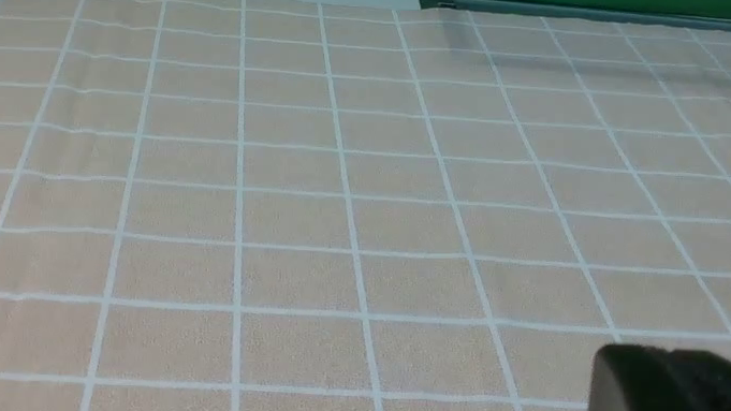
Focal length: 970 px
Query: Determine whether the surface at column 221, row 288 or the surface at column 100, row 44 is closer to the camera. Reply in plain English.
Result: The nearer one is the surface at column 221, row 288.
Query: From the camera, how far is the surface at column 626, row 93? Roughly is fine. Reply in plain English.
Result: Approximately 55cm.
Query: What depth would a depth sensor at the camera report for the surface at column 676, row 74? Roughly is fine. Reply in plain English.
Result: It's 58cm away.
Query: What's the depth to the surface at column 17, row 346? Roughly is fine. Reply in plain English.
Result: It's 32cm away.
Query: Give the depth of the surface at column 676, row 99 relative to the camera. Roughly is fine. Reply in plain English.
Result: Roughly 56cm.
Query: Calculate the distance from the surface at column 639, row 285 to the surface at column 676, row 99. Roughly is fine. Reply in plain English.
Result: Best guess: 19cm.
